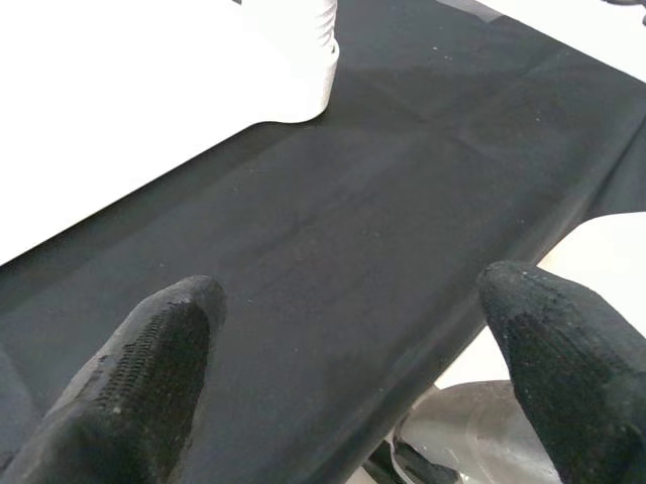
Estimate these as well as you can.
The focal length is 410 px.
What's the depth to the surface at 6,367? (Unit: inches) 8.4 inches
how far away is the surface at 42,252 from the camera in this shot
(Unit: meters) 0.249 meters
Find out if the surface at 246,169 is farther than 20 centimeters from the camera yes
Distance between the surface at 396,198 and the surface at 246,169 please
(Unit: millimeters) 111 millimeters
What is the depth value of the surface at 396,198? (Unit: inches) 11.8 inches
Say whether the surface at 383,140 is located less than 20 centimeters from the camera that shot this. no
